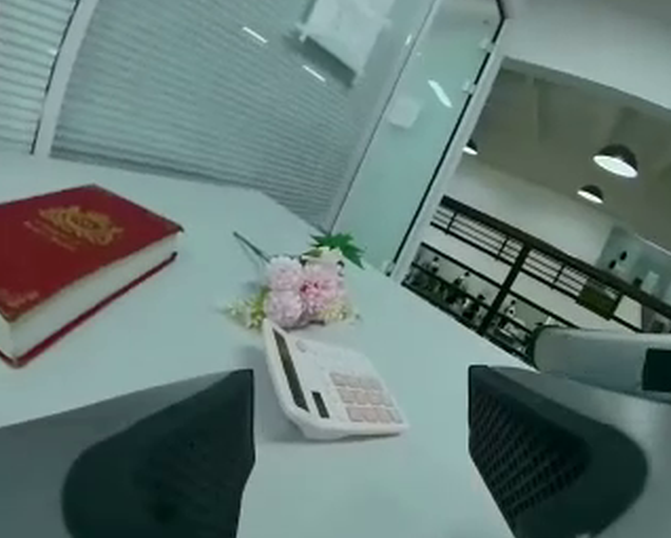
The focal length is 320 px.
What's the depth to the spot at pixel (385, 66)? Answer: 1162 millimeters
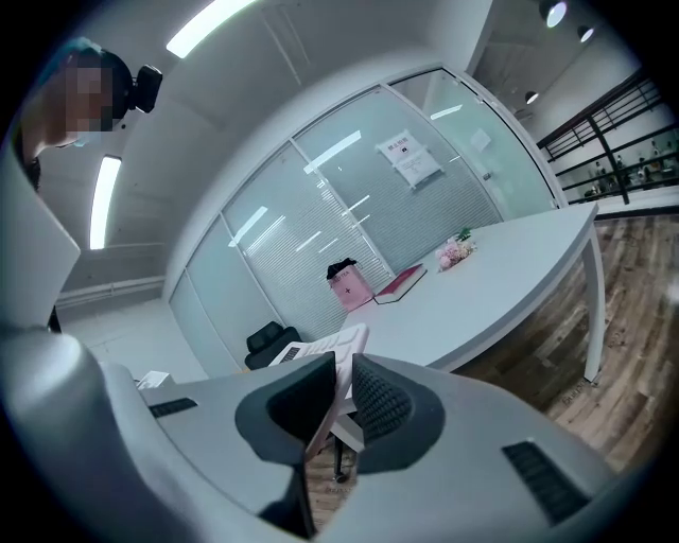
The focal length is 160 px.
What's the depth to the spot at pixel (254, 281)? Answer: 1573 millimeters
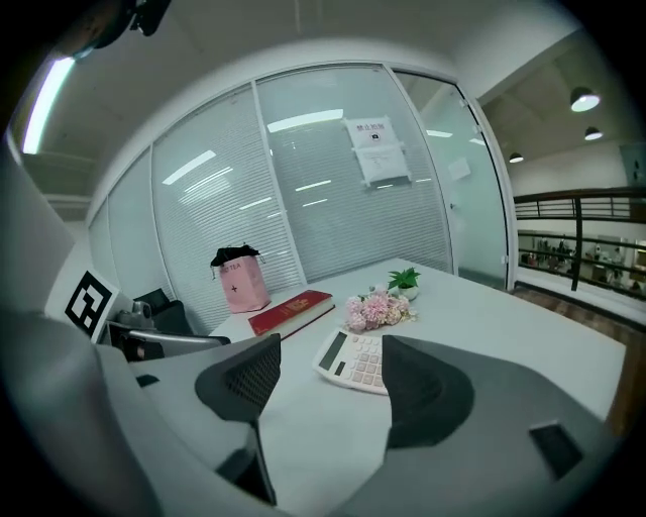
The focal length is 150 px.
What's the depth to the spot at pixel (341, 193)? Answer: 923 millimeters
